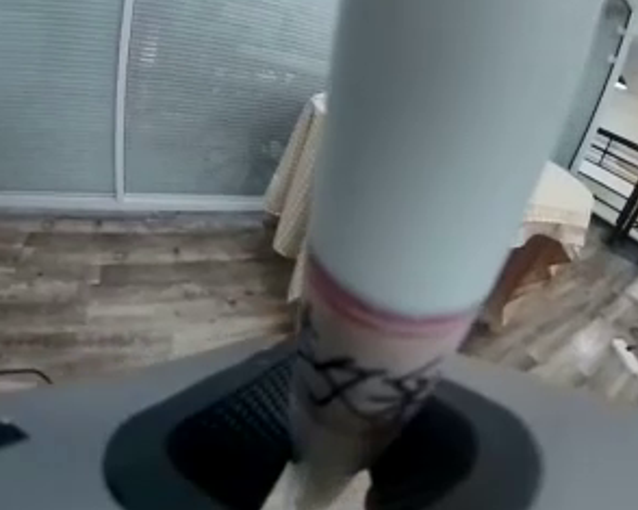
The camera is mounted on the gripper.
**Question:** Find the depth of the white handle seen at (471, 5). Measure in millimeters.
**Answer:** around 27 mm

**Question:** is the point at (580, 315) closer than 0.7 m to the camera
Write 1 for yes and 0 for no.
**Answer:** 0

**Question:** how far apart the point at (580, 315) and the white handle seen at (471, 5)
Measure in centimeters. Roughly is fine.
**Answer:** around 219 cm

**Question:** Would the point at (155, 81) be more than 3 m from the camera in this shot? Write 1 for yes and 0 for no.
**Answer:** 0

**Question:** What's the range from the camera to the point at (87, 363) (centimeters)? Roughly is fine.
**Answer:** around 86 cm

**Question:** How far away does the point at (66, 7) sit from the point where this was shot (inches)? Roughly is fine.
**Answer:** around 32 in

